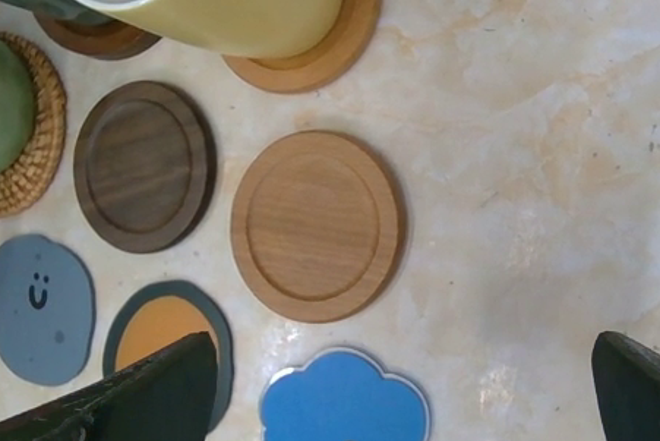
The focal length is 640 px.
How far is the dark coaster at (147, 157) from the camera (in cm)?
33.1
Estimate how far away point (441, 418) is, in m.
0.286
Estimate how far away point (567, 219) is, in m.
0.266
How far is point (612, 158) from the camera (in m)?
0.259
